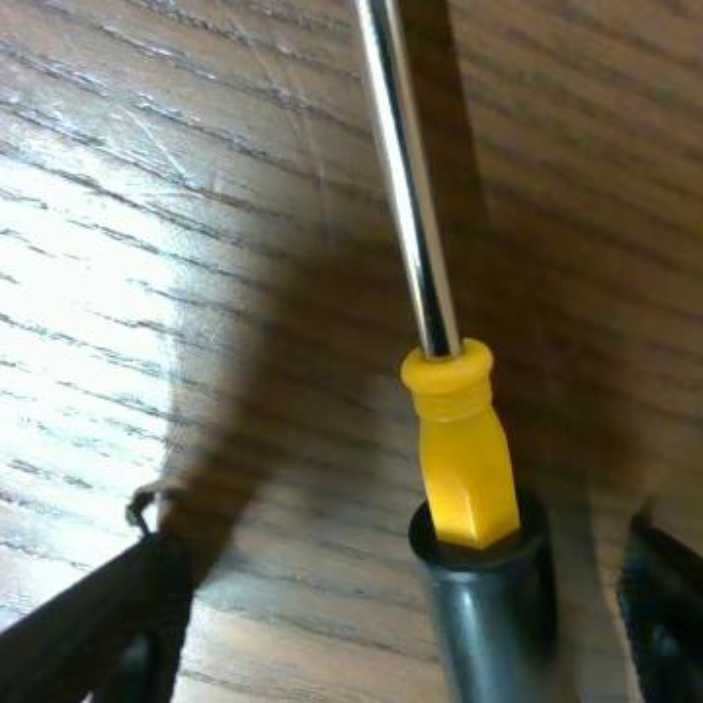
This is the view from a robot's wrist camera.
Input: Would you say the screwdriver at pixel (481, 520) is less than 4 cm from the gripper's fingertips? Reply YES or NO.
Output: YES.
